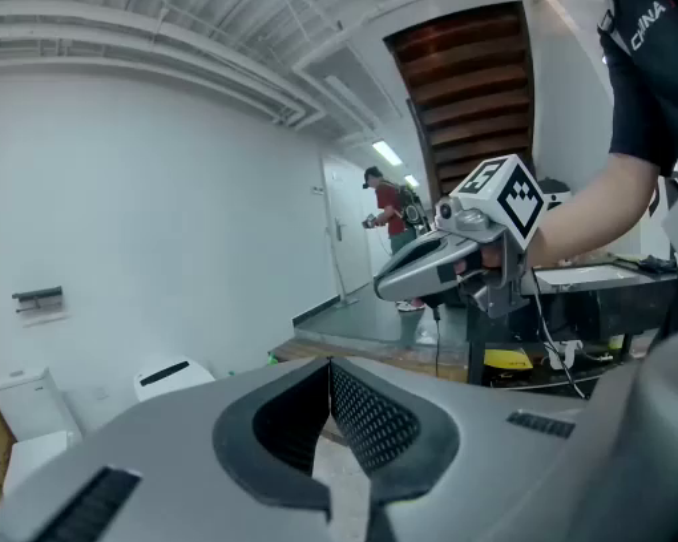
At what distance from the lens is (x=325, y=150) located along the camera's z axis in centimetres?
260.4

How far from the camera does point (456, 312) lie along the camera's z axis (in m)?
1.775

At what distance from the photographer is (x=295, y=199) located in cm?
212.3

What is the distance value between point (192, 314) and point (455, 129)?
3.080m

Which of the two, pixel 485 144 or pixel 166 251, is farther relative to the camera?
pixel 485 144

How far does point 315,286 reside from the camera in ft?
7.720

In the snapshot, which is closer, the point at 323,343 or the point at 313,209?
the point at 323,343

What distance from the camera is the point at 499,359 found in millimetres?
759

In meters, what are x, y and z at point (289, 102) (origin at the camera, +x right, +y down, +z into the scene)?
(-0.485, -1.673, 1.577)

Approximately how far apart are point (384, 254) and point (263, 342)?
10.267 feet

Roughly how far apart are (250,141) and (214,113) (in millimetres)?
429

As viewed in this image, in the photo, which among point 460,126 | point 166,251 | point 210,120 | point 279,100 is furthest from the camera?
point 460,126

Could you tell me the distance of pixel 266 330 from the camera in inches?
68.55

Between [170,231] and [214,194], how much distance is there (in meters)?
0.462

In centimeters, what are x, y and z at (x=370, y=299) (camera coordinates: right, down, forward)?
(40.8, 37.6, 261.1)

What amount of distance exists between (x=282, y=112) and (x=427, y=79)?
1557 mm

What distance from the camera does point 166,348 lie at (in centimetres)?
103.4

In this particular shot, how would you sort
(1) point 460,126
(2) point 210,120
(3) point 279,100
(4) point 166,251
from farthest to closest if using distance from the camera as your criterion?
(1) point 460,126
(3) point 279,100
(2) point 210,120
(4) point 166,251

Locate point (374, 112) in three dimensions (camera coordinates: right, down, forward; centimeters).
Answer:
(49.7, -211.6, 221.2)

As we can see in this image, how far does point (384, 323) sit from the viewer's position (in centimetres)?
187.3

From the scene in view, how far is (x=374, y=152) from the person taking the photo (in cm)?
373.7

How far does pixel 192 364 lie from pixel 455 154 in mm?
3212

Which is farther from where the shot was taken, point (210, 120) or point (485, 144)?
point (485, 144)
